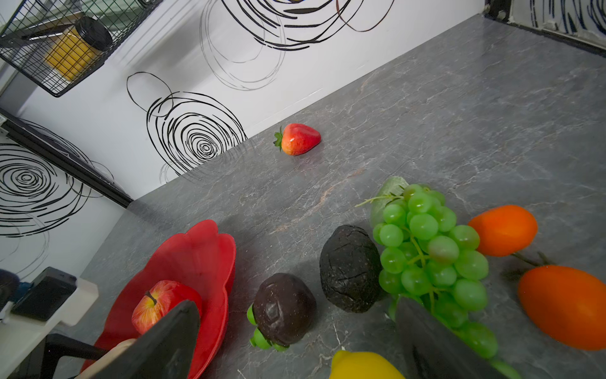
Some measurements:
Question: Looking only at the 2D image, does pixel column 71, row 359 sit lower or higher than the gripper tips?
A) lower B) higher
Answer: A

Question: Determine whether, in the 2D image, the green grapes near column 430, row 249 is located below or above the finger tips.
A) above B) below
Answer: A

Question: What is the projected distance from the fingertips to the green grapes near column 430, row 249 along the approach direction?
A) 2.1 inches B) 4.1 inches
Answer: A

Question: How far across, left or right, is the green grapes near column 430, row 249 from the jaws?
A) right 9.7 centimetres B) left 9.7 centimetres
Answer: A

